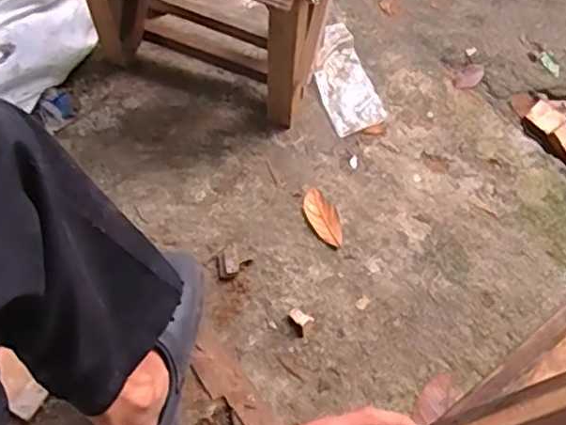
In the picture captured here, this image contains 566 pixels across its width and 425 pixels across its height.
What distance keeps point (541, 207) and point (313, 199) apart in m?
0.358

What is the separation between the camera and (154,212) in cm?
99.3

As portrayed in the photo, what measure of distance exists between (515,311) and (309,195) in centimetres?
34.8

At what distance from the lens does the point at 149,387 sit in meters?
0.751

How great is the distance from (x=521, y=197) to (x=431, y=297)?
0.229 m

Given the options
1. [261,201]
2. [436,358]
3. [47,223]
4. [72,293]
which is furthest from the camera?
[261,201]

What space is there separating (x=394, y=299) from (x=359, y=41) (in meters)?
0.490

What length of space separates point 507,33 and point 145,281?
83.3 centimetres

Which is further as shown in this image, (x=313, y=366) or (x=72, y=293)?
(x=313, y=366)

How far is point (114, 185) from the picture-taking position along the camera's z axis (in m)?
1.013

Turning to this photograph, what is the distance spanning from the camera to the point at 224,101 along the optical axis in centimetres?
109.4

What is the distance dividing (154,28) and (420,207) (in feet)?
1.762

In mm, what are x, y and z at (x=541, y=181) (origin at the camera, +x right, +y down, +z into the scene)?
(415, -50, 1013)

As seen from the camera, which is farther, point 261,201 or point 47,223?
point 261,201

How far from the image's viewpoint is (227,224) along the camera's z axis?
0.983 meters

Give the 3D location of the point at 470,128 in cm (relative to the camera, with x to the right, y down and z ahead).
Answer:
(31.5, -14.0, 106.2)

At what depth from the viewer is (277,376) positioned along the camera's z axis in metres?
0.878

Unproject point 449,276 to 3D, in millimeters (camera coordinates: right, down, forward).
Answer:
(246, 95, 939)

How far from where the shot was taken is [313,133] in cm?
105.8

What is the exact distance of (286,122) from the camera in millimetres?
1060

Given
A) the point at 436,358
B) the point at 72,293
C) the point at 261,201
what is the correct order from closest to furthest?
the point at 72,293, the point at 436,358, the point at 261,201

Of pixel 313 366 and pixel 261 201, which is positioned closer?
pixel 313 366

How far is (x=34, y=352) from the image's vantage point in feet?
1.900
